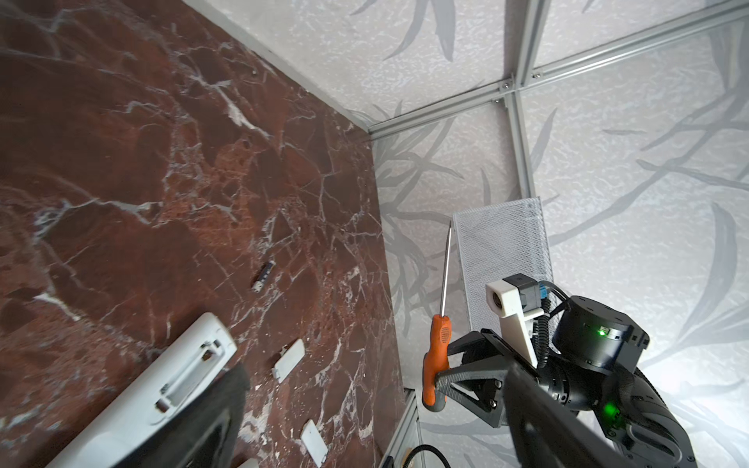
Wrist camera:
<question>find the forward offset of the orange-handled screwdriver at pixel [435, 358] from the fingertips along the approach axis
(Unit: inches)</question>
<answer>Looks like 5.3 inches.</answer>
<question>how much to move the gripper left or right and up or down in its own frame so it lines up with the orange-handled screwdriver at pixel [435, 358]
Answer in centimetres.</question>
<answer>Move 7.0 centimetres right and 15.2 centimetres down.</answer>
